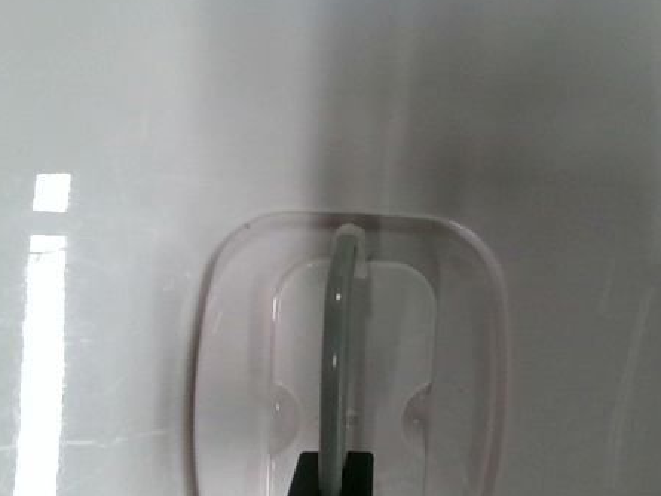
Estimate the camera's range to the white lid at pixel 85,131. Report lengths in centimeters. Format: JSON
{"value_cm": 16.7}
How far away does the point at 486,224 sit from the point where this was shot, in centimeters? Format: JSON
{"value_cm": 18.4}
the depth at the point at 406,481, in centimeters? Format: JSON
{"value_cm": 18.6}
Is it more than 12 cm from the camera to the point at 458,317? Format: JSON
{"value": true}
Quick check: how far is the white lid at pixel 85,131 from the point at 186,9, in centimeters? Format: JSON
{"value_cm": 4.5}
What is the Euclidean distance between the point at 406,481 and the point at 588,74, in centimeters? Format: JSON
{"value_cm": 14.5}
